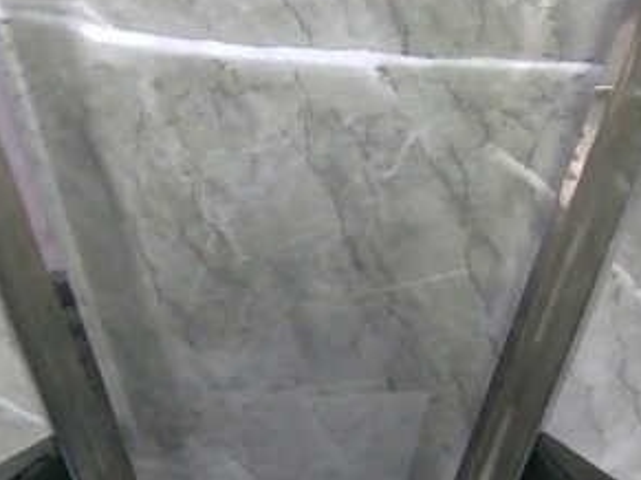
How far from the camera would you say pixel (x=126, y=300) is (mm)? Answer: Approximately 139 mm.
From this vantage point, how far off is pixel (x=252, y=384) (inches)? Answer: Approximately 5.7 in.
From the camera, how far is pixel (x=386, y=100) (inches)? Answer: Approximately 5.1 in.
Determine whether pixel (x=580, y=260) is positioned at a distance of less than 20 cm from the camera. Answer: Yes.
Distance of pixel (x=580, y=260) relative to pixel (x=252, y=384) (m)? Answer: Approximately 0.057 m.
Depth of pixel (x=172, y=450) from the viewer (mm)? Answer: Approximately 150 mm.
